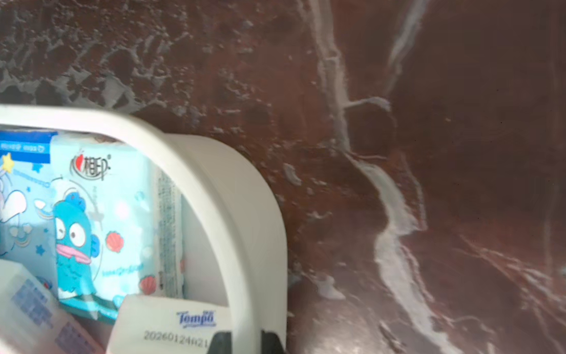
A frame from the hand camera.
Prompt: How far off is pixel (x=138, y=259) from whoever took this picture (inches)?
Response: Roughly 5.0 in from the viewpoint.

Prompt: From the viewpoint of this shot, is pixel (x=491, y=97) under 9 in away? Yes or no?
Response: yes

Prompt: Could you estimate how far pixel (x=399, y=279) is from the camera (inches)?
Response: Approximately 5.6 in.

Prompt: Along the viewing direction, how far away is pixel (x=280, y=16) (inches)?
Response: 5.5 in or so.

